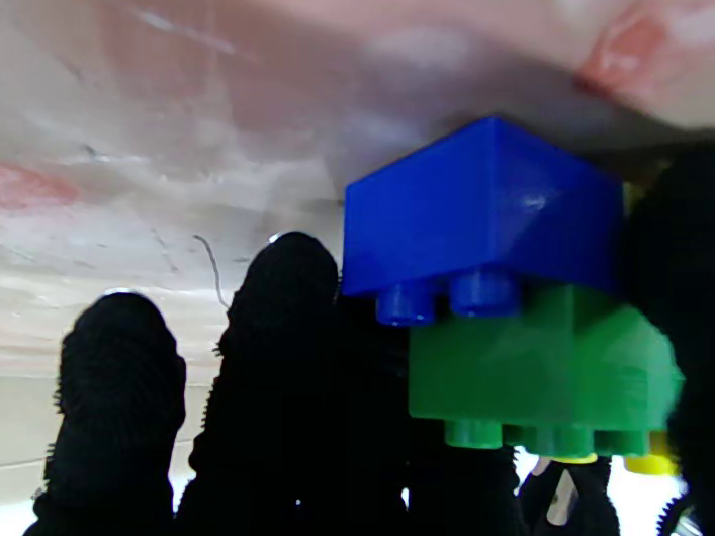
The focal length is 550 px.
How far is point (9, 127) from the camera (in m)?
0.080
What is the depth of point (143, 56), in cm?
6.5
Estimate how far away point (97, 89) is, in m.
0.071
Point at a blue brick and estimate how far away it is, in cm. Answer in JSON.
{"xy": [483, 216], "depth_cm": 7.0}
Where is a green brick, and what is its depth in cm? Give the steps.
Pixel: (560, 371)
Edge pixels: (545, 288), (545, 454)
Size in the image = 454 - 288 = 166 px
True size: about 2.4 cm
Depth = focal length * true size / size in the image = 550 * 2.4 / 166 = 8.0 cm
